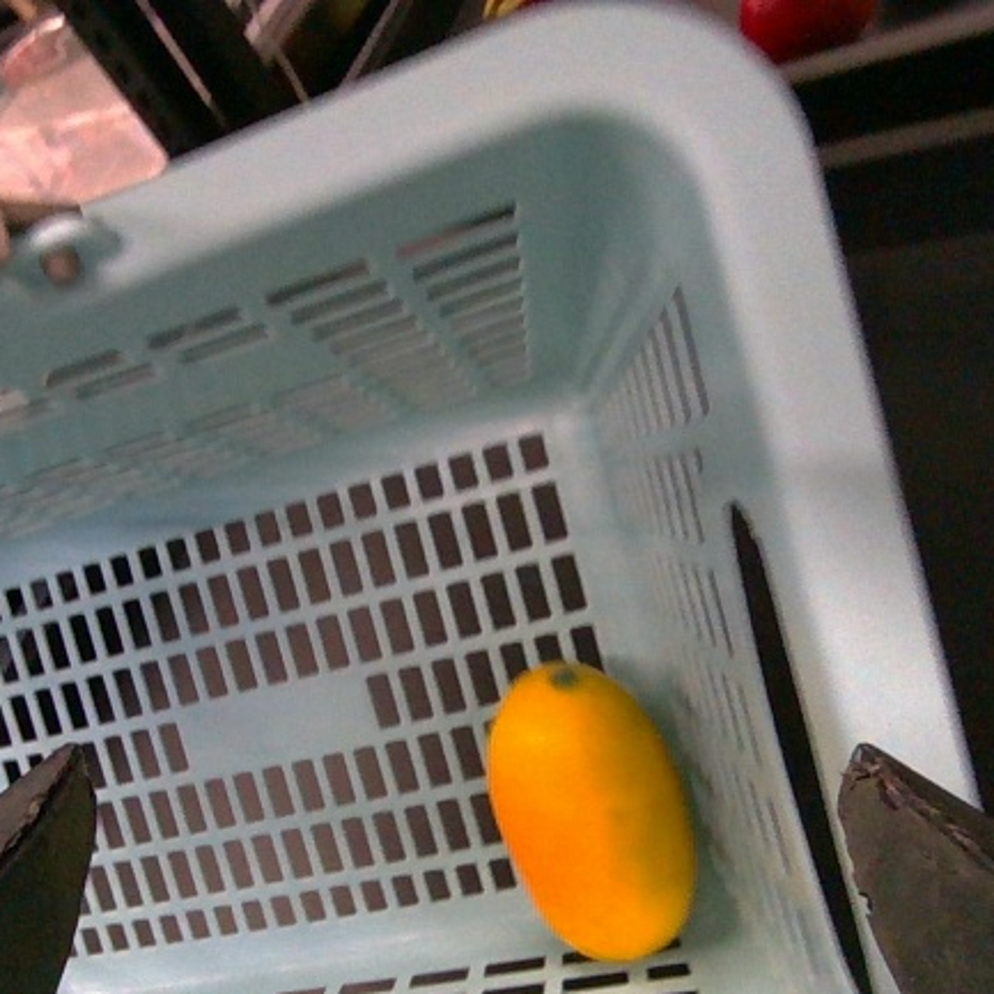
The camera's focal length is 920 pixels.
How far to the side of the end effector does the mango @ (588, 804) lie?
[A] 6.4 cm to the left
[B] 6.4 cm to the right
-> B
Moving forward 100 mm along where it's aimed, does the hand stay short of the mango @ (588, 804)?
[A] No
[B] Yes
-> B
